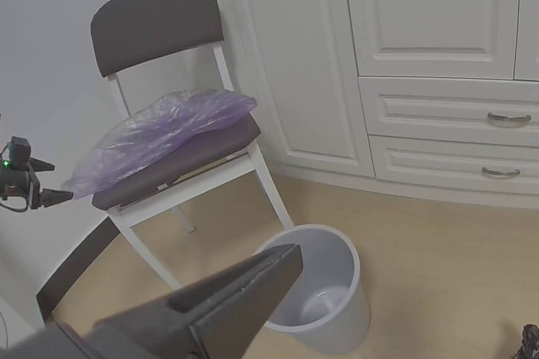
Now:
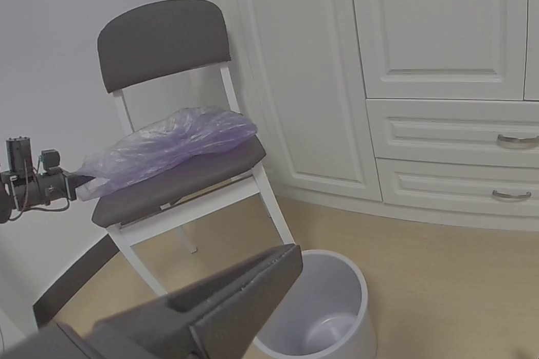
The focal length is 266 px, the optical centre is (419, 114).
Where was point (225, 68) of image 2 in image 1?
[218, 47]
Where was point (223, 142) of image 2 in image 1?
[219, 121]
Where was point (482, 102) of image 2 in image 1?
[473, 81]
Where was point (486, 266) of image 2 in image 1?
[475, 241]
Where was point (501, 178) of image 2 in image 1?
[490, 155]
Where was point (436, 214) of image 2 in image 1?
[427, 190]
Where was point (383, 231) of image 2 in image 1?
[376, 207]
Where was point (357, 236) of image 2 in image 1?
[350, 212]
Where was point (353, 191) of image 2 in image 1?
[346, 168]
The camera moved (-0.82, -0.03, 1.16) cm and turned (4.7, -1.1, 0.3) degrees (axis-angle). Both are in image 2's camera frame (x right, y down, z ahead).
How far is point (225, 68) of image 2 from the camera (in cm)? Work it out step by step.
Match in image 1: (218, 47)
Lens distortion: too large to triangulate
Depth by eye ~ 68.9 cm
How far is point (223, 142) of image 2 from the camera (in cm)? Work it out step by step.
Match in image 1: (219, 121)
Lens distortion: too large to triangulate
Depth by eye ~ 44.4 cm
